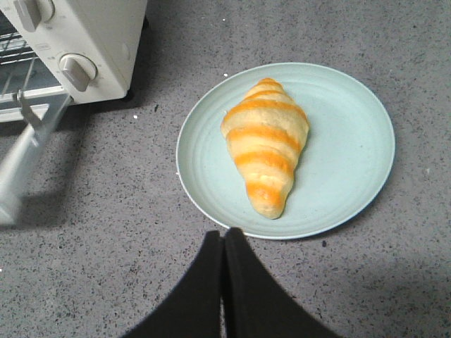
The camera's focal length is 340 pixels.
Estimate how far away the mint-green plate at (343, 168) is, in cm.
30.7
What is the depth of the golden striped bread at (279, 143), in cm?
31.8
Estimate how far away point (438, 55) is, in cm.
37.3
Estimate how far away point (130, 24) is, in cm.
42.5
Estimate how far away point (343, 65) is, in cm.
39.3
